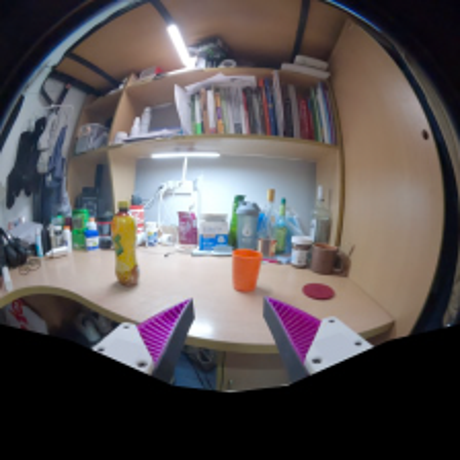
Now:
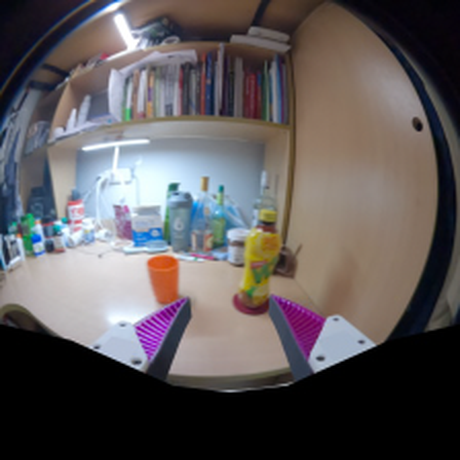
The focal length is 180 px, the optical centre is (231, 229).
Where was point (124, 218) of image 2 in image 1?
[190, 224]
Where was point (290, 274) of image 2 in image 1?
[344, 273]
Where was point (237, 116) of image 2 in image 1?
[296, 137]
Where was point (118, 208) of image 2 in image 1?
[184, 214]
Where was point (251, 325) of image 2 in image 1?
[322, 306]
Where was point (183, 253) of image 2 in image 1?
hidden
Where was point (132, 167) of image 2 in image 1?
[194, 179]
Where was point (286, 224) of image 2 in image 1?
[340, 231]
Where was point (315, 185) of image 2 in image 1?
[363, 194]
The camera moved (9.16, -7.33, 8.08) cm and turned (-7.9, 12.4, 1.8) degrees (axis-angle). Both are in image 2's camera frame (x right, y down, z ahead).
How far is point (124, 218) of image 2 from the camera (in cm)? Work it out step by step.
Match in image 1: (190, 224)
Lens distortion: too large to triangulate
Depth by eye ≈ 67.0 cm
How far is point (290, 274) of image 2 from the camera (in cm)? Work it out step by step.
Match in image 1: (344, 273)
Lens distortion: too large to triangulate
Depth by eye ≈ 52.9 cm
